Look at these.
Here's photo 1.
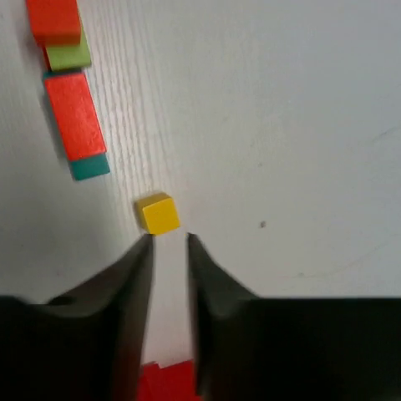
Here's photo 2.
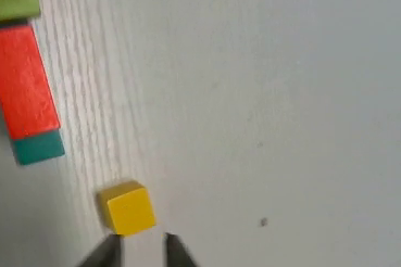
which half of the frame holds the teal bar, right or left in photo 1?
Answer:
left
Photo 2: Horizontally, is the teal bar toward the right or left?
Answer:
left
